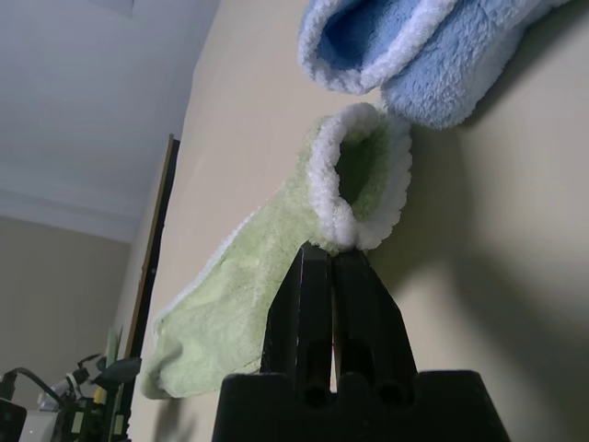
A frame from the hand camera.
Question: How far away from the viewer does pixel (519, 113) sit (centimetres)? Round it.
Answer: 12 cm

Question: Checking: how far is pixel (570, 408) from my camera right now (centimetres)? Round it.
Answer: 9 cm

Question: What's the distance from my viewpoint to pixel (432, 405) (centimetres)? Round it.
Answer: 6 cm

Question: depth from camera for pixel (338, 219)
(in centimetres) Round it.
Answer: 11 cm

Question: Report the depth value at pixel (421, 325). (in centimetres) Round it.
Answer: 13 cm

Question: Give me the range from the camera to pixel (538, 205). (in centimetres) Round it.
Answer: 11 cm

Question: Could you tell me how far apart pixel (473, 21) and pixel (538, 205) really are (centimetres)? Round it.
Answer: 6 cm

